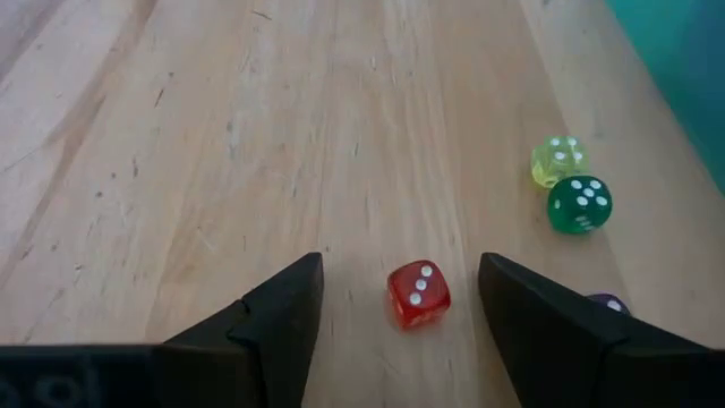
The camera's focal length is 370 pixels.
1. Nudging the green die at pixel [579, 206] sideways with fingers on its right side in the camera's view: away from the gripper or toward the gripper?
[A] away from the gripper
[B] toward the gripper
B
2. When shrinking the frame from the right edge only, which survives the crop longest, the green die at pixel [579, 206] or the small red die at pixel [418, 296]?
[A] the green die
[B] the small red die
B
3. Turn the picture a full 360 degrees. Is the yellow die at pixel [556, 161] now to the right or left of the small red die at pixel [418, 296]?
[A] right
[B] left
A
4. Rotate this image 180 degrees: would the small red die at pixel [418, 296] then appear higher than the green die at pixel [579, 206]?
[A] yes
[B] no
A
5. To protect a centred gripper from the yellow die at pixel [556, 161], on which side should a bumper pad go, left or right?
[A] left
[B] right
B
